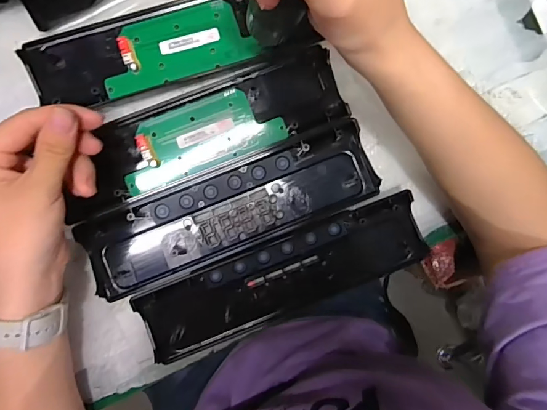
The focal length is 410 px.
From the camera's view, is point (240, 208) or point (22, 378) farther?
point (240, 208)

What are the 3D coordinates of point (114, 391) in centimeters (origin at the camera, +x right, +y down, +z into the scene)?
(-13.8, 16.2, 35.5)

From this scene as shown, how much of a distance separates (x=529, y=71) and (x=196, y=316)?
1.191 feet

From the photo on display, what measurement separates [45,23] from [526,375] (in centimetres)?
42.9

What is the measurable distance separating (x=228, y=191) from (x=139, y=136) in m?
0.084

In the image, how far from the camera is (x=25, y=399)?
276mm

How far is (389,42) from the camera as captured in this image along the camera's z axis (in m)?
0.206

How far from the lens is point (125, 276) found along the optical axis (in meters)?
0.341

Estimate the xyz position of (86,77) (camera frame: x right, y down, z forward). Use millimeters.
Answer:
(-152, -104, 333)

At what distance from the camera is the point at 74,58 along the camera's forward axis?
0.337m

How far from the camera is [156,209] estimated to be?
1.124ft

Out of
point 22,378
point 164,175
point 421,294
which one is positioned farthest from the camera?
point 421,294

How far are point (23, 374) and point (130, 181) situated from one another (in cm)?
15.5

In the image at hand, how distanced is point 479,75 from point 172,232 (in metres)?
0.304

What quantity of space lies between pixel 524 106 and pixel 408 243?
16.0cm

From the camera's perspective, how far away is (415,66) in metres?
0.225

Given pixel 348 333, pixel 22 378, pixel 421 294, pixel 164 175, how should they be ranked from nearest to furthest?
pixel 22 378, pixel 164 175, pixel 348 333, pixel 421 294

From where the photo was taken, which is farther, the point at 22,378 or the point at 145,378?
the point at 145,378

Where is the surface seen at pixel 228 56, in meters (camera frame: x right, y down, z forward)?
(-0.038, -0.123, 0.340)

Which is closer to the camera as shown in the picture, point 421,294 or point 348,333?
point 348,333

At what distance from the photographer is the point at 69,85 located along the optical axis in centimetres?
32.9

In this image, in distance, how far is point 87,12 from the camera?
1.103ft

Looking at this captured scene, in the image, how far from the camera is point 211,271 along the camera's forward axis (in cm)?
34.7
